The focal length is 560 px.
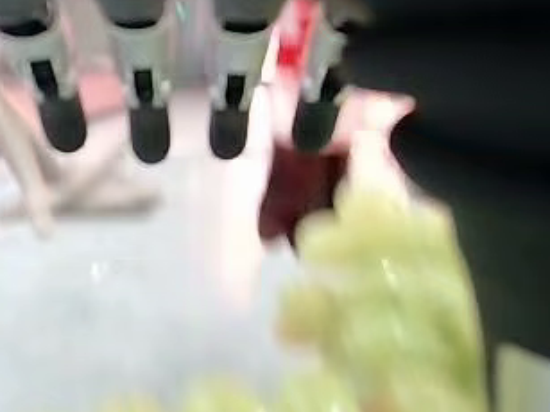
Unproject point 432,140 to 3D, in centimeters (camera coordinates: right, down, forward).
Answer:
(1.6, -0.6, 6.2)

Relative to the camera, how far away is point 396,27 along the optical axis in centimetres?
6.1

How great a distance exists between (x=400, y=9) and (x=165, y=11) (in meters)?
0.08

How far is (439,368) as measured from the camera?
15.8 centimetres

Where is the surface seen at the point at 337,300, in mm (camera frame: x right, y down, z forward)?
(21, 32, 189)

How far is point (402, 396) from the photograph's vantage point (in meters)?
0.14

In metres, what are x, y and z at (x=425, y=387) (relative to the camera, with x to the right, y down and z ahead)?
(0.039, 0.048, 0.147)

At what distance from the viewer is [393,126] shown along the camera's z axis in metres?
0.07

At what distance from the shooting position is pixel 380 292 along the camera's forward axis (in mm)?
184

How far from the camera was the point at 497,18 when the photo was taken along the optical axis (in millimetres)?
53

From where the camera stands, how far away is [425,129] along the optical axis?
6.2 centimetres

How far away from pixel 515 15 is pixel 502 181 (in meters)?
0.01

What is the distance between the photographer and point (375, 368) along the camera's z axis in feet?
0.52

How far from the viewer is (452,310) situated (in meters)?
0.17
